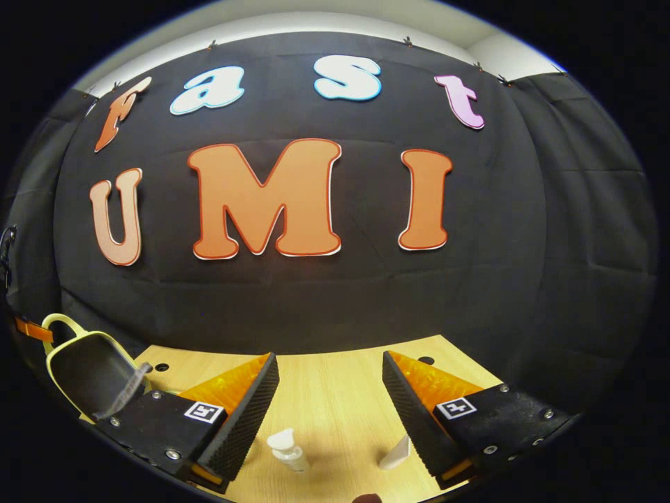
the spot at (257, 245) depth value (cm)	48.7
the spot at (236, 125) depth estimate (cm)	40.1
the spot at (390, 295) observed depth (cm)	61.2
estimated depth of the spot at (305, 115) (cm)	43.0
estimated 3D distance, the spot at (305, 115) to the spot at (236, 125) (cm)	16.2
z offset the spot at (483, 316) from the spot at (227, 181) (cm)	27.5
